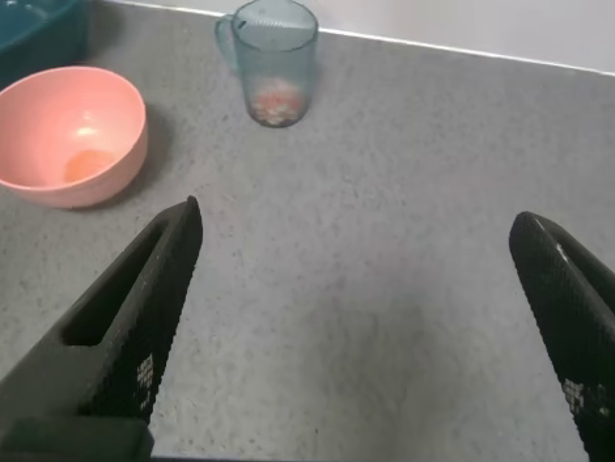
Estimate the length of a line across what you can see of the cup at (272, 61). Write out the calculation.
Actual size ≈ 8.4 cm
Edge pixels: (239, 77), (316, 43)
Apparent size = √((316 − 239)² + (77 − 43)²) = 84 px
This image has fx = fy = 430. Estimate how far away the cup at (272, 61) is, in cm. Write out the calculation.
Depth = focal length × actual size ÷ apparent size = 430 × 8.4 ÷ 84 = 43.0 cm
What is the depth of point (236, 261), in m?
0.40
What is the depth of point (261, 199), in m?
0.43
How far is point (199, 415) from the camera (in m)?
0.33
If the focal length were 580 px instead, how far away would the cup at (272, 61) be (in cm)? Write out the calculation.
Depth = focal length × actual size ÷ apparent size = 580 × 8.4 ÷ 84 = 58.0 cm
